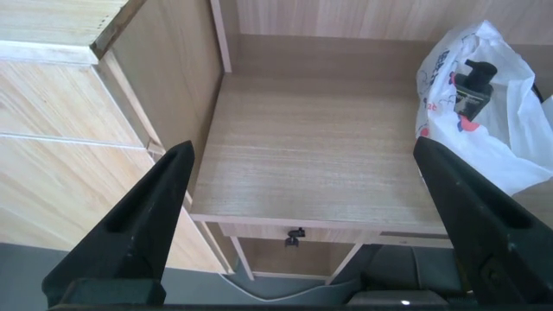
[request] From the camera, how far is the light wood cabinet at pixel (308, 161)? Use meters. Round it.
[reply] 0.49 m.
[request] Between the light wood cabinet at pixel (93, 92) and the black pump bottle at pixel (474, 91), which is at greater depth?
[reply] The black pump bottle.
